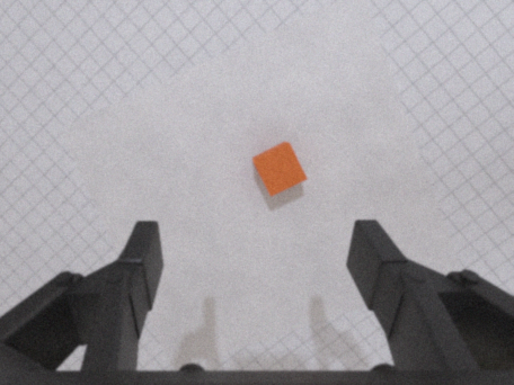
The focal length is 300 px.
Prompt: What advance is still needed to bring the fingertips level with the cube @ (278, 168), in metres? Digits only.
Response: 0.127

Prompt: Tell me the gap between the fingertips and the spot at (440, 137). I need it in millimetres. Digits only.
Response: 236

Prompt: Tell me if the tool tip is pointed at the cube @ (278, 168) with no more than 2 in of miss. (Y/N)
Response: Y

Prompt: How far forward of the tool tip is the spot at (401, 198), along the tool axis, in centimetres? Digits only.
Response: 14.2

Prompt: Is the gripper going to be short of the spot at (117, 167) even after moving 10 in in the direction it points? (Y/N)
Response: N

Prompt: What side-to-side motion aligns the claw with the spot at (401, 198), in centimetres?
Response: right 14.8

